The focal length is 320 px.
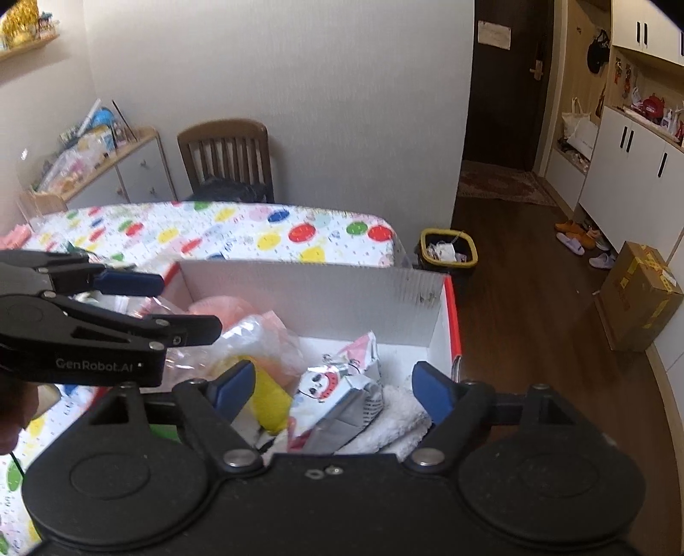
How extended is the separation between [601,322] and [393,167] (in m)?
1.317

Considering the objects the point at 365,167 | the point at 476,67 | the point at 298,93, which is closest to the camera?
the point at 298,93

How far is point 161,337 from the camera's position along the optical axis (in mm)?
134

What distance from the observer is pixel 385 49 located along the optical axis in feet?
2.779

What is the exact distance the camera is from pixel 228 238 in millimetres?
514

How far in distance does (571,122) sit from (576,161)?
1.287 ft

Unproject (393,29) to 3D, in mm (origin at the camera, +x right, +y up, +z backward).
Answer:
(193, 883, -787)

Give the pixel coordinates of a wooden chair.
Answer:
(227,158)

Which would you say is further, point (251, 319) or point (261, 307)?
point (261, 307)

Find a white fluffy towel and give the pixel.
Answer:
(393, 424)

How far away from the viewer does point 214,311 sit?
296 mm

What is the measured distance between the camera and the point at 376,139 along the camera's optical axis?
109.7cm

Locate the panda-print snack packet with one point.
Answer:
[338,389]

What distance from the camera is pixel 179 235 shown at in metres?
0.535

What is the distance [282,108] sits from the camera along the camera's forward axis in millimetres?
1049

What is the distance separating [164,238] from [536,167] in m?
2.997

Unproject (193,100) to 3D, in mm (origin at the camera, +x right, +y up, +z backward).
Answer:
(-582, 782, -1033)

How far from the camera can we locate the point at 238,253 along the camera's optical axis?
0.484 meters

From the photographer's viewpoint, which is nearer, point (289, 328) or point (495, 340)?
point (289, 328)

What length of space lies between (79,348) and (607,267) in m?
2.318
